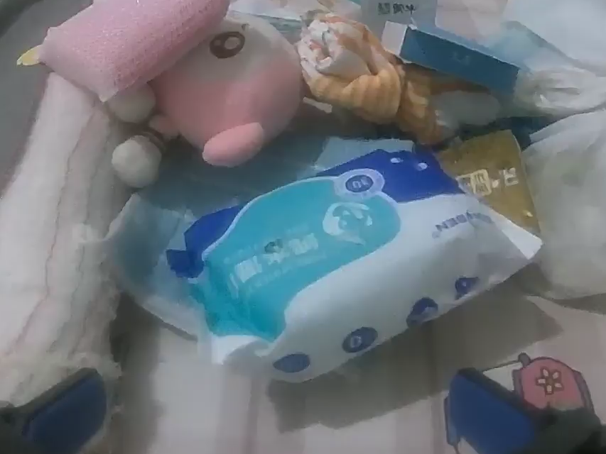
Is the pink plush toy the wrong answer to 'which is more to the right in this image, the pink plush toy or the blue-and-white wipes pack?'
yes
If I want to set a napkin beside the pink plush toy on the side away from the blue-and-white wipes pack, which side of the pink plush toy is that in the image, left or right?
left
